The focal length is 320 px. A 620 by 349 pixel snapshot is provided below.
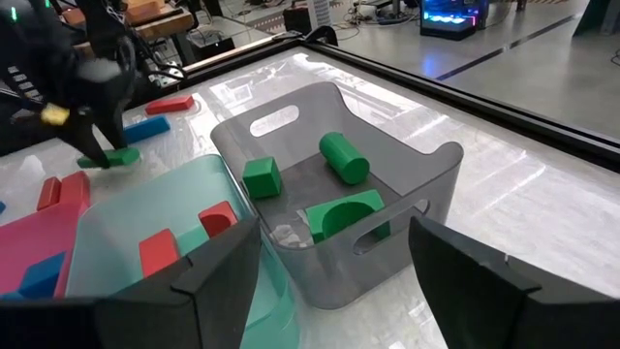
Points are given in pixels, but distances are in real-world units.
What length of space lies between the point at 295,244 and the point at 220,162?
103 millimetres

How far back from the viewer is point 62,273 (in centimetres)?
23.7

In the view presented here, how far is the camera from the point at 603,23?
206.2 centimetres

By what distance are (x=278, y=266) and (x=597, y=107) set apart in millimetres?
2002

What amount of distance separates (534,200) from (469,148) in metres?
0.085

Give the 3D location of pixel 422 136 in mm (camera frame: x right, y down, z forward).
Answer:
(129, -42, 358)

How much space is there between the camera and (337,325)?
211 millimetres

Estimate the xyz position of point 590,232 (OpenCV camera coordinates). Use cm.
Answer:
(20.1, 4.2, 22.3)

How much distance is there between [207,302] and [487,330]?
0.197ft

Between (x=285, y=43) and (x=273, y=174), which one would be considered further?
(x=285, y=43)

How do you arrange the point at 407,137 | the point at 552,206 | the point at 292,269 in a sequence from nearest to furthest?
the point at 292,269, the point at 552,206, the point at 407,137

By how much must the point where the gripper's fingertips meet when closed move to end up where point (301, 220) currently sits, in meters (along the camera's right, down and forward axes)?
(-0.017, 0.025, 0.184)

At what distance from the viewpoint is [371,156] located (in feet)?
0.997

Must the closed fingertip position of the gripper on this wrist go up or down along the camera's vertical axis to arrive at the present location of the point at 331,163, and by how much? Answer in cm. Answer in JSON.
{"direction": "up", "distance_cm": 2.8}

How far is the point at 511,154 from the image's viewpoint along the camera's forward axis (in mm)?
304

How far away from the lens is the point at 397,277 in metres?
0.228

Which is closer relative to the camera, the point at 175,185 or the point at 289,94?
the point at 175,185

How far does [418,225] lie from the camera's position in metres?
0.099

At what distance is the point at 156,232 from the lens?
301mm

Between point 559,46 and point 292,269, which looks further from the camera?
point 559,46

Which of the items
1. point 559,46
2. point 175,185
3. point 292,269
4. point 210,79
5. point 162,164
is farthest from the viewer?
point 559,46

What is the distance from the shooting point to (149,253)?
10.89 inches

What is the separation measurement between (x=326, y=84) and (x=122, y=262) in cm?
25.9

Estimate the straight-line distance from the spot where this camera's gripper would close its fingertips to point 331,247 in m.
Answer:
0.072

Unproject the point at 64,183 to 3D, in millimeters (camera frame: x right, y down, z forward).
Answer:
(-330, 14, 422)

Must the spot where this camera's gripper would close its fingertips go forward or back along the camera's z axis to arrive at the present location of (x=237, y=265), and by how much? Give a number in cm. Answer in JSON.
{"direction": "back", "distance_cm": 3.1}

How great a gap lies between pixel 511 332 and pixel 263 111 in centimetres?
28.6
